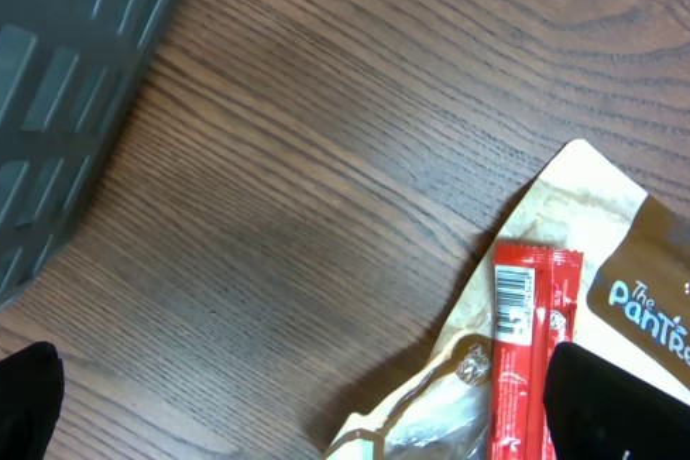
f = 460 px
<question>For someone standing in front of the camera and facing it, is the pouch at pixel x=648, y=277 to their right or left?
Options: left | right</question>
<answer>left</answer>
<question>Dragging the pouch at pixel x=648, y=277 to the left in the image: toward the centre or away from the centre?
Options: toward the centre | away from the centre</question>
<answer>toward the centre</answer>
